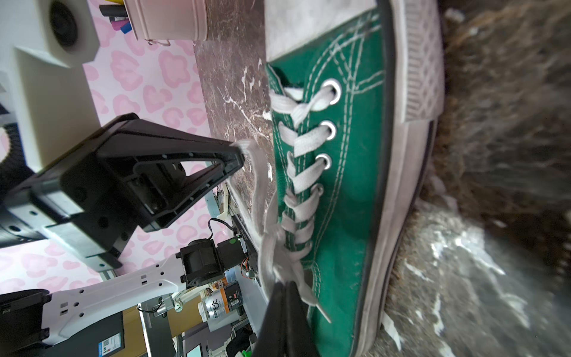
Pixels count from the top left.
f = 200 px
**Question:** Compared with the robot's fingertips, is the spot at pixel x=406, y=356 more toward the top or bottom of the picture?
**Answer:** bottom

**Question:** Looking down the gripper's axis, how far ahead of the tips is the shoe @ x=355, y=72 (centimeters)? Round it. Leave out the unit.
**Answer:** 2

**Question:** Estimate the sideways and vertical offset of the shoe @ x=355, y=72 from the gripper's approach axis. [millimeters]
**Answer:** 29 right and 87 up

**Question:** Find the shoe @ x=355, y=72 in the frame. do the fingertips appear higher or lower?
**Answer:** lower

